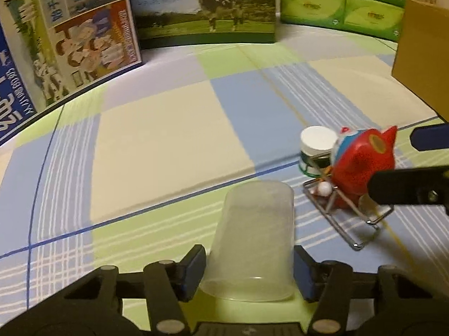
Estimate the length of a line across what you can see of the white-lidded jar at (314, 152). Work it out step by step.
Actual size ≈ 4.3 cm
Endpoints: (308, 176), (321, 126)
Size in pixels = √((321 − 308)² + (176 − 126)²) = 52 px
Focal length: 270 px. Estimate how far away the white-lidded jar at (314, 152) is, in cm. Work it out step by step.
Distance = focal length × actual size / size in pixels = 270 × 4.3 / 52 = 22.3 cm
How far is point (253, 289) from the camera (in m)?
0.130
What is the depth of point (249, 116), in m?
0.270
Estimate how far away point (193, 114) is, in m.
0.275
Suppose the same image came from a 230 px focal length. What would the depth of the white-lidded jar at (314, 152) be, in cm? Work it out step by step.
Distance = focal length × actual size / size in pixels = 230 × 4.3 / 52 = 19.0 cm
